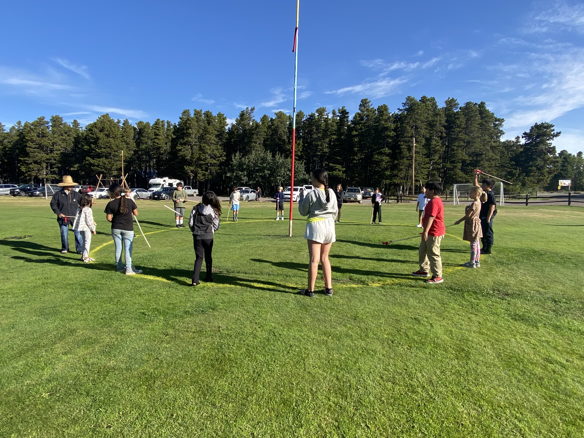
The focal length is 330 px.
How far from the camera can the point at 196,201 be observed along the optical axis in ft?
122

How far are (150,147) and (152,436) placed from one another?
7691 cm

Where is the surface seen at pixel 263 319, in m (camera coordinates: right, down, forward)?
(-0.37, 1.30, 4.24)

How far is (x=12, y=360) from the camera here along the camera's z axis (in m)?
3.26

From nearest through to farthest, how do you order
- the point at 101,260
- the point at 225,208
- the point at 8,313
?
the point at 8,313, the point at 101,260, the point at 225,208

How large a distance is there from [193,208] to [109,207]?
1.77 m

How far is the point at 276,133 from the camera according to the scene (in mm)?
65438

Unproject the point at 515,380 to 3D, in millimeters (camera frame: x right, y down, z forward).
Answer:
(1999, 1444, 2939)

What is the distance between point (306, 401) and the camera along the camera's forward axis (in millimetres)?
2664

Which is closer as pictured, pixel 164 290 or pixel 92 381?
pixel 92 381

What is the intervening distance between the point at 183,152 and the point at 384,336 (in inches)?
2364

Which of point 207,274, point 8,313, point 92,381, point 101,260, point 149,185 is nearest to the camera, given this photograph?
point 92,381

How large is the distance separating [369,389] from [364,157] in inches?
2226

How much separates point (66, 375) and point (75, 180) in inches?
3137

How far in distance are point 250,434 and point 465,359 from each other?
7.37ft

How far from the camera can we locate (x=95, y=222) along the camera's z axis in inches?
613

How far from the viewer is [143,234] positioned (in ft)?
32.8

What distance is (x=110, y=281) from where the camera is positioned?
5.95m

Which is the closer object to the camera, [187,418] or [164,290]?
[187,418]

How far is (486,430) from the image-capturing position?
7.80 ft

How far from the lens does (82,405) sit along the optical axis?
2.62 meters

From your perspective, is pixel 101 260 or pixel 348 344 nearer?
pixel 348 344

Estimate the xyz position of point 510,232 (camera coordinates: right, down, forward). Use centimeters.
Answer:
(808, 52, 1216)
